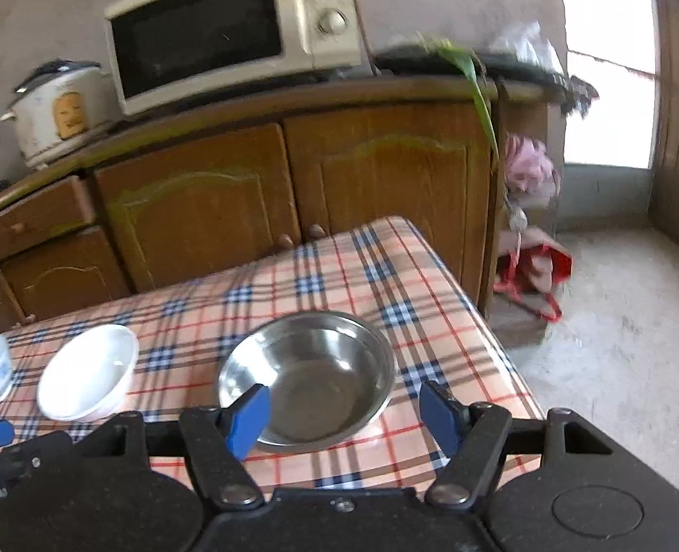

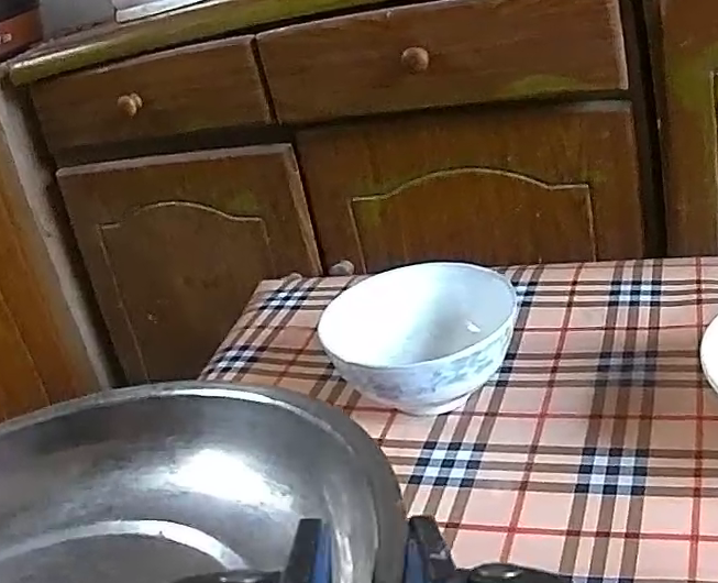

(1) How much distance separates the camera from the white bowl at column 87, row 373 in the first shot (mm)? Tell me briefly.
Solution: It's about 371 mm away.
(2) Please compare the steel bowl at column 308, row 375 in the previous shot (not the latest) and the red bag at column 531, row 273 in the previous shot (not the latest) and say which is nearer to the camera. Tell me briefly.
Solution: The steel bowl is nearer.
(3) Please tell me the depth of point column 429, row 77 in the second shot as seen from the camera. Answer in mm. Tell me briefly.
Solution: I'd say 781 mm.
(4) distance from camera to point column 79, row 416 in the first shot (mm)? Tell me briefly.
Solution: The camera is 276 mm from point column 79, row 416 in the first shot.
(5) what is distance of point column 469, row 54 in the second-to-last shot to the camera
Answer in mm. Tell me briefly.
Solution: Somewhere near 505 mm.
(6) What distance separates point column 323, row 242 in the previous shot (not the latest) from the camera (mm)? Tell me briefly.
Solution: Somewhere near 612 mm.
